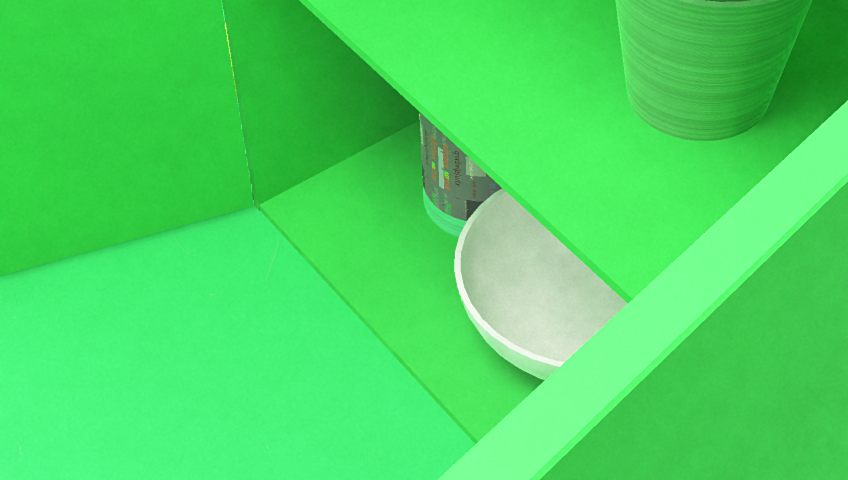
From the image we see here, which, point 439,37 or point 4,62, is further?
point 4,62

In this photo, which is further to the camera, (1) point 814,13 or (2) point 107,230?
(2) point 107,230

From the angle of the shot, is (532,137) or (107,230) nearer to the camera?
(532,137)

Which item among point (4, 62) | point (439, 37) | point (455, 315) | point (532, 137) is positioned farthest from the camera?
point (455, 315)

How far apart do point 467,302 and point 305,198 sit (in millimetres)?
157

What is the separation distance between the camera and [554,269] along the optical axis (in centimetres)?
84.2

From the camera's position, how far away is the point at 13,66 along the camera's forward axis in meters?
0.765

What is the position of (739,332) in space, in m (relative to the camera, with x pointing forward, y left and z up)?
(0.336, -0.067, -0.020)

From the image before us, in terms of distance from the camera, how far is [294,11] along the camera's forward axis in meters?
0.811

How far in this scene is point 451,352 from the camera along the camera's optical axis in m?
0.813

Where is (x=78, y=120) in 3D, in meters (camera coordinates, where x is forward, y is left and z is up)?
(0.802, 0.176, 0.061)

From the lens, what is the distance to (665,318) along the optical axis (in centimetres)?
31.4

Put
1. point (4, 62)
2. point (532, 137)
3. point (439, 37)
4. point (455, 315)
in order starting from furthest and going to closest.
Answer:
point (455, 315)
point (4, 62)
point (439, 37)
point (532, 137)

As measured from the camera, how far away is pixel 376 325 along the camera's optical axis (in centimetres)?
82.7

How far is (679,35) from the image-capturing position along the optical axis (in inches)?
22.86

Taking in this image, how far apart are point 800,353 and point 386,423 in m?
0.429

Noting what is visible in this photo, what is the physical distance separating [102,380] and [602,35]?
1.057 feet

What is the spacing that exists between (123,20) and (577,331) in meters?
0.277

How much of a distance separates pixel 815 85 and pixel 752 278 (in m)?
0.345

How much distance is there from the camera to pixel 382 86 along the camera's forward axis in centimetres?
89.0

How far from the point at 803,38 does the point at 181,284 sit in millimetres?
364

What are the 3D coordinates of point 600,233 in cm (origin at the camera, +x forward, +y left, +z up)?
(59.8, -6.7, 0.2)

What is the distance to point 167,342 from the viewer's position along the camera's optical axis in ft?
2.722
